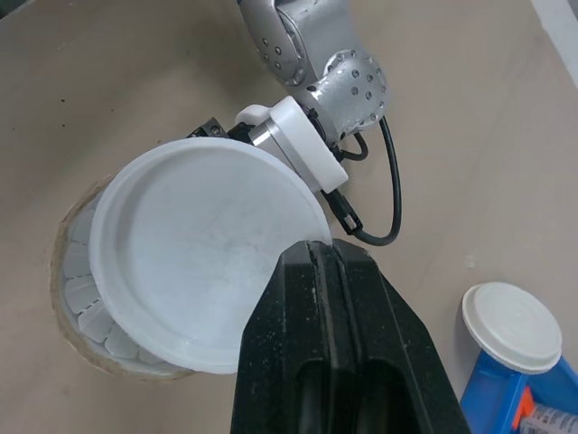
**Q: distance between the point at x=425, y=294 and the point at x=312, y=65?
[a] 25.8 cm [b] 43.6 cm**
[a]

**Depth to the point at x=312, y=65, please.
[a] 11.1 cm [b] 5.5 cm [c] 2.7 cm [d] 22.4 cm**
[d]

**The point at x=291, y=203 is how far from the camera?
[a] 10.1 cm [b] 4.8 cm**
[a]

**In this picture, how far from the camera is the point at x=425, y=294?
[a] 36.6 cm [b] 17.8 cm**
[a]

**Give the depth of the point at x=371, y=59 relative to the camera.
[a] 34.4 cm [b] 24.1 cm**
[b]

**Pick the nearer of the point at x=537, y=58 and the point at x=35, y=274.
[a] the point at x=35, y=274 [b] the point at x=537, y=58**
[a]

